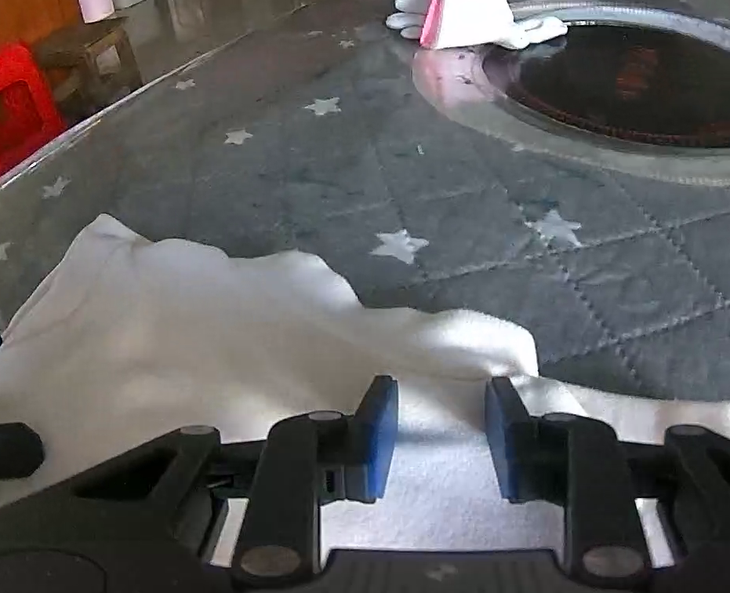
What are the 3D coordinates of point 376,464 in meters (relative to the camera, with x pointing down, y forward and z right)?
(0.030, 0.101, 0.002)

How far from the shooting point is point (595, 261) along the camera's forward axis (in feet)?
0.741

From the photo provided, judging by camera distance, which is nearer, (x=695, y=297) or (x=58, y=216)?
(x=695, y=297)

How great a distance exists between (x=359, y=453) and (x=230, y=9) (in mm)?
3362

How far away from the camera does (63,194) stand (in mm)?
328

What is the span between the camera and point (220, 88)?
408mm

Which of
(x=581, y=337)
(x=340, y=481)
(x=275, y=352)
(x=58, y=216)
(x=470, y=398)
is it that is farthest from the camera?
(x=58, y=216)

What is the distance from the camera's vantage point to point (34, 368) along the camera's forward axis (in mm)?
193

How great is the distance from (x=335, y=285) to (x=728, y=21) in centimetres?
48.9

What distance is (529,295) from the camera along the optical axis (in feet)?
0.717

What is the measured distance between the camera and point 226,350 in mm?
188

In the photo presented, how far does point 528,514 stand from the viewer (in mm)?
135

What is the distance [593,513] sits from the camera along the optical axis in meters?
0.065

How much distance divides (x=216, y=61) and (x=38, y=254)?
24.8 cm

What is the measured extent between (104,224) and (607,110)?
29.2 centimetres

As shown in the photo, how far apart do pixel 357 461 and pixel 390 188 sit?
0.658ft

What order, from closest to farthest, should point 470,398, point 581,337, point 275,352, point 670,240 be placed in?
1. point 470,398
2. point 275,352
3. point 581,337
4. point 670,240

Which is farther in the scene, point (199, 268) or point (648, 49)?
point (648, 49)

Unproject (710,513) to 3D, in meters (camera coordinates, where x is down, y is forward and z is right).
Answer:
(0.028, 0.060, 0.042)

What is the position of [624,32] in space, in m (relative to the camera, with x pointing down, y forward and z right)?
(-0.223, 0.422, 0.216)

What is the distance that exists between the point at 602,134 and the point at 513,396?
9.34 inches

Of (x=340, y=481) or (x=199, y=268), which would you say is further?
(x=199, y=268)

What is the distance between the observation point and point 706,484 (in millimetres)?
67
